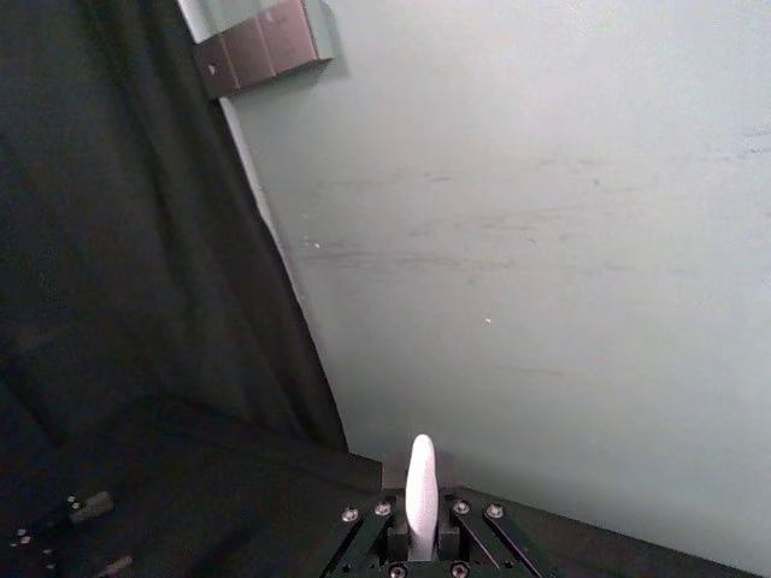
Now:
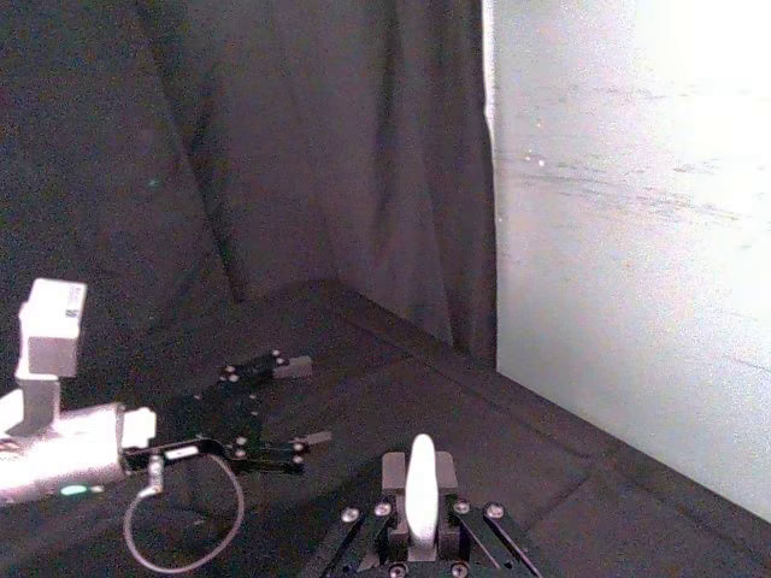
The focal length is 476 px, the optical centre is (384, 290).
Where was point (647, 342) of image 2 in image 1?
[440, 371]
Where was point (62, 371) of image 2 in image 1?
out of view
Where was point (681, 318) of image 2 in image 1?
[454, 346]
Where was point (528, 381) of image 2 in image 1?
[370, 429]
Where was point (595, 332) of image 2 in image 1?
[403, 373]
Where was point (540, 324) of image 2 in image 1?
[362, 377]
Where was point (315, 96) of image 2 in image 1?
[89, 233]
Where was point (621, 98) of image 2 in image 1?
[355, 186]
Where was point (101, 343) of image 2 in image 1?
out of view
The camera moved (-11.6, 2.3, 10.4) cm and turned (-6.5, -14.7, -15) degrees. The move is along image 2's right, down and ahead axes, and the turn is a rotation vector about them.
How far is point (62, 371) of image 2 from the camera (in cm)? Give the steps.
In image 1: out of view, so can't triangulate
Depth ≈ 26.5 cm
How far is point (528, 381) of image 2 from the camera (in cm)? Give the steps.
In image 1: (370, 429)
Lens distortion: small
Without the rotation = (370, 429) rotated by (6.5, 14.7, 15) degrees = (463, 382)
Shift in x = 463 - 528 = -65 px
Pixels from centre = 463 - 384 = 79 px
Depth = (focal length × move right - pixels from centre × move ahead) / shift = (476 × (-11.6) - 79 × 10.4) / (-65) = (-5521.6 - 821.6) / (-65) = -6343.2 / (-65) = 97.6 cm
